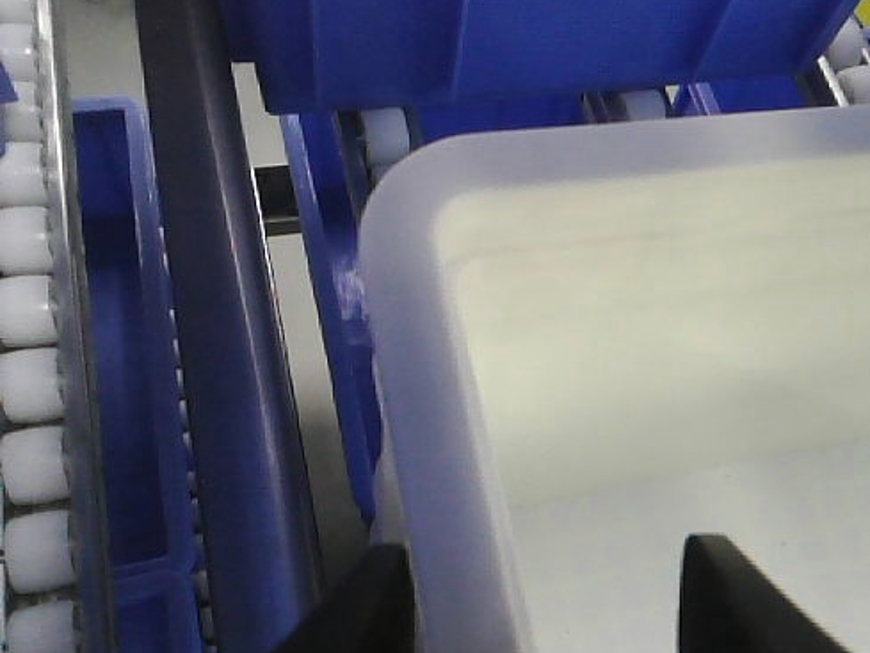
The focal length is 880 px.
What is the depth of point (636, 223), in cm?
20.1
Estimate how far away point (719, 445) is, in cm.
36.9
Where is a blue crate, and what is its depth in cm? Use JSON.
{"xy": [326, 48], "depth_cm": 41.1}
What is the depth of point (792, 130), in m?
0.20
